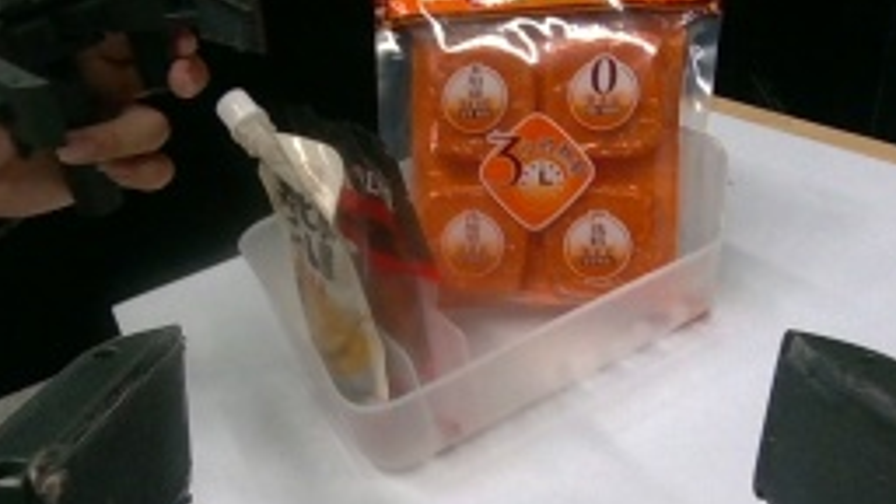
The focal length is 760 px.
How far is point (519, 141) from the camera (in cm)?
41.2
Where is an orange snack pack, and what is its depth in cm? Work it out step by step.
Pixel: (544, 33)
Edges: (379, 112), (705, 112)
Apparent size = 705 - 379 = 326 px
Physical size ≈ 17.7 cm
Depth = focal length × physical size / apparent size = 760 × 17.7 / 326 = 41.3 cm
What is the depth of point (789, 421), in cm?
8.2
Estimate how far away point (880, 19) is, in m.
1.394
